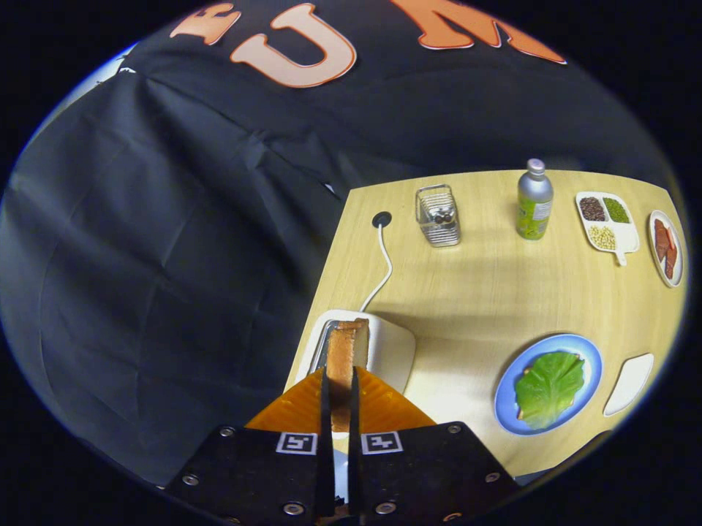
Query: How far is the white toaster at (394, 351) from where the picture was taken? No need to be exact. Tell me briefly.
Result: It's 32 centimetres away.
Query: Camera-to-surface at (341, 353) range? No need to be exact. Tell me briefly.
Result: It's 14 centimetres away.
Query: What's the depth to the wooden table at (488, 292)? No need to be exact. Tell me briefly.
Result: Roughly 39 centimetres.
